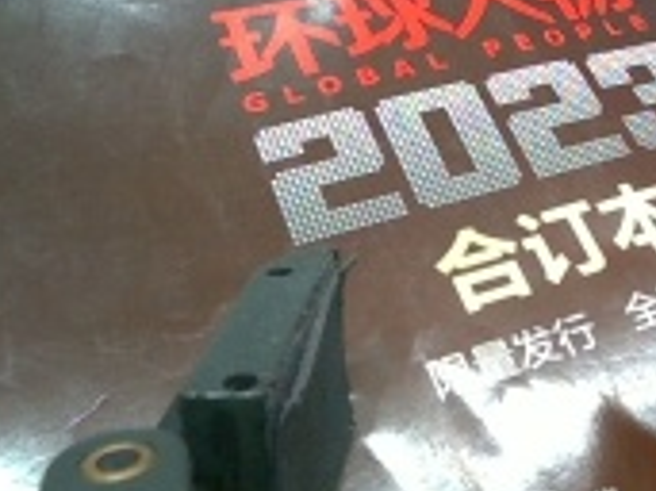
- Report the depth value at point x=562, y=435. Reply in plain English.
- It's roughly 10.9 centimetres from the lens.
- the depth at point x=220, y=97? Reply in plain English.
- It's 13.8 centimetres away.
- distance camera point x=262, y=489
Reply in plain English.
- 7.1 centimetres, roughly.
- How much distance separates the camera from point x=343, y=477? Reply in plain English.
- Roughly 10.6 centimetres from the viewpoint.
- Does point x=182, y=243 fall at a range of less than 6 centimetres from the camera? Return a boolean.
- false
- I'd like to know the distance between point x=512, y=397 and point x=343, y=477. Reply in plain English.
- It's about 2.5 centimetres.
